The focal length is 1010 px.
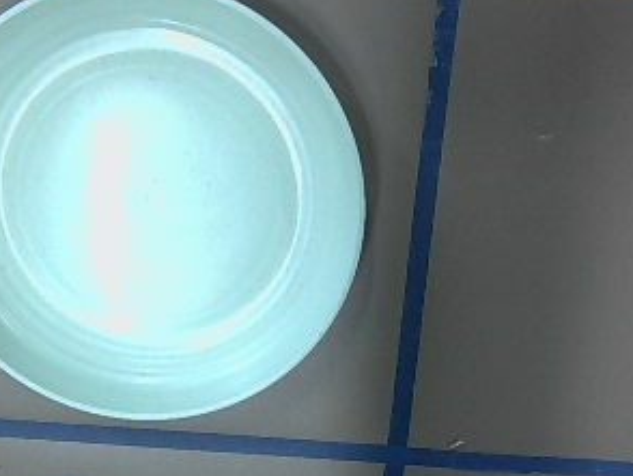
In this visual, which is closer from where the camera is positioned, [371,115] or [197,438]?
[371,115]

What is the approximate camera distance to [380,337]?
482 millimetres

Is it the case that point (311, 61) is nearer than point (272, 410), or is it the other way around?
point (311, 61)

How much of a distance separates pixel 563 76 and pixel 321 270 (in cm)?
13.8

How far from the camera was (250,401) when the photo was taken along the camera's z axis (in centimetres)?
49.1

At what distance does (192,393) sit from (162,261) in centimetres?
6.3

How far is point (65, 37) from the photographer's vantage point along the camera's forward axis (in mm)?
432

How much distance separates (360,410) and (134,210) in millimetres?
146

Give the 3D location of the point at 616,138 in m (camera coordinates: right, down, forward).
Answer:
(0.136, -0.045, 0.457)

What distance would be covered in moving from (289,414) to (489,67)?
0.626ft

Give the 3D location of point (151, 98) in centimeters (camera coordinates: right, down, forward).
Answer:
(-7.2, -6.2, 44.5)

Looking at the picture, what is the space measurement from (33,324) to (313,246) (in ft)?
0.442

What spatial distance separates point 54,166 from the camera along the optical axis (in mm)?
453

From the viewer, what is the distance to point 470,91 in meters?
0.452

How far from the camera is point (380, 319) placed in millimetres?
480

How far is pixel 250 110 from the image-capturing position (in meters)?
0.445

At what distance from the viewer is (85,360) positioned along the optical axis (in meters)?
0.469

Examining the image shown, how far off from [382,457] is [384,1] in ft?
0.723

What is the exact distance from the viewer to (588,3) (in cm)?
44.2

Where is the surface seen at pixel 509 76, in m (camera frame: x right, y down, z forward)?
(0.086, -0.072, 0.450)

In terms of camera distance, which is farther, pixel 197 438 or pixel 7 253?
pixel 197 438
